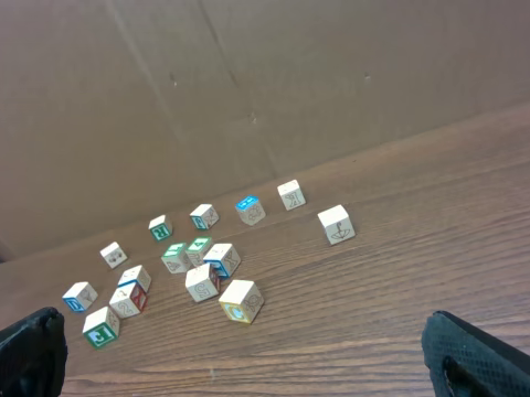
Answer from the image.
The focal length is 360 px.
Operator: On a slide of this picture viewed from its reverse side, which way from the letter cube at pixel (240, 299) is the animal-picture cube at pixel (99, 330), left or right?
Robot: right
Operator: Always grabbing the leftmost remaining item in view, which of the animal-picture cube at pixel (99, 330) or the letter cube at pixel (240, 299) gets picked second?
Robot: the letter cube
